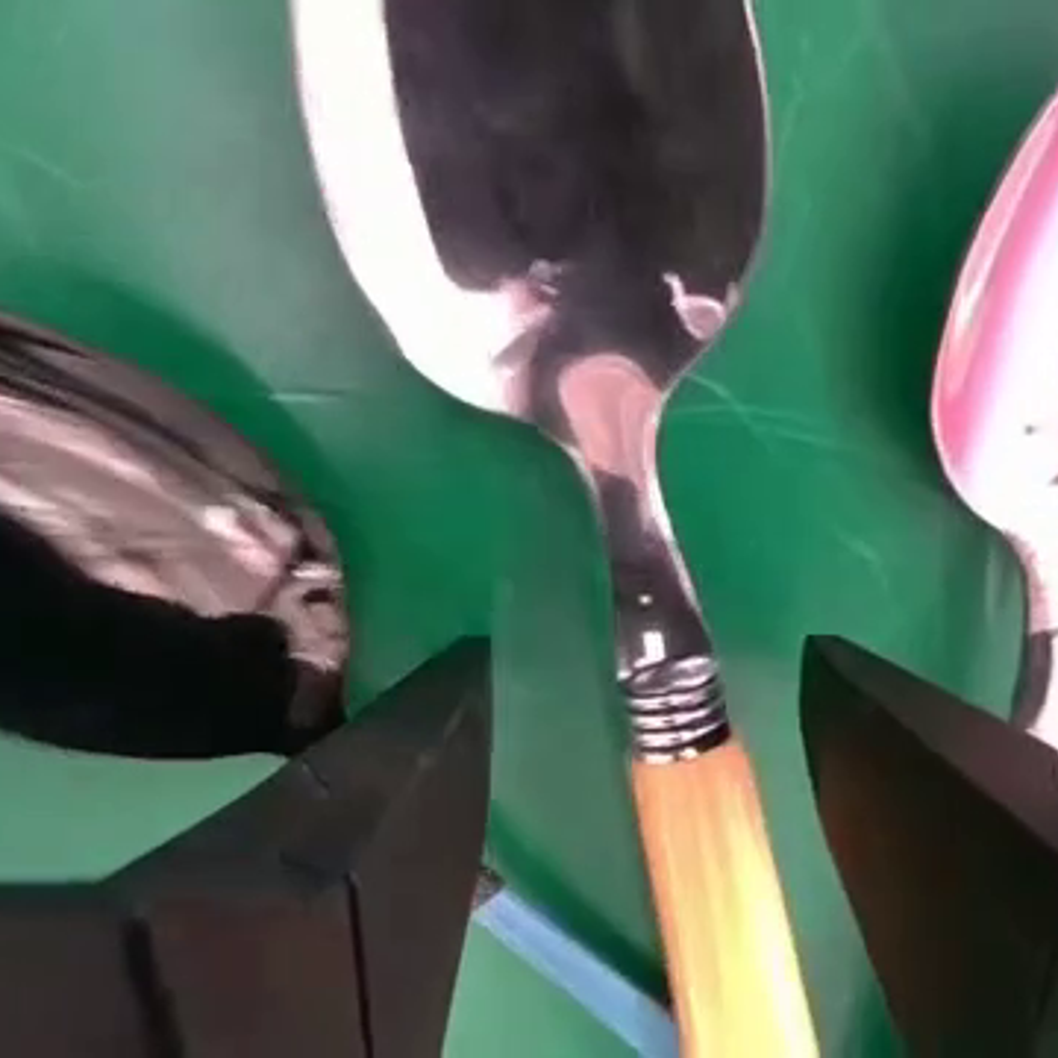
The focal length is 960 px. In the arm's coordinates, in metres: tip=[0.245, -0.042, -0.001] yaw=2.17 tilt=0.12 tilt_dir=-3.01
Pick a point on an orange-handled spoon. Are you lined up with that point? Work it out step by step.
Orange-handled spoon: pixel (645, 559)
Where the gripper would land: (672, 686)
Error right in the image ≈ -0.005 m
Error up in the image ≈ 0.016 m
Image right, in the arm's axes = (cos(yaw), sin(yaw)) = (cos(2.17), sin(2.17)) = (-0.564, 0.826)
Image up, in the arm's axes = (-sin(yaw), cos(yaw)) = (-0.826, -0.564)
Move = error right × image right + error up × image up = -0.005 × (-0.564, 0.826) + 0.016 × (-0.826, -0.564) = (-0.010, -0.013) m
New position = tip + move = (0.245, -0.042) + (-0.010, -0.013) = (0.235, -0.055) m
Distance to move = √((-0.010)² + (-0.013)²) = 0.016 m
Lined up (within 0.02 m)? 0.016 < 0.02, so yes
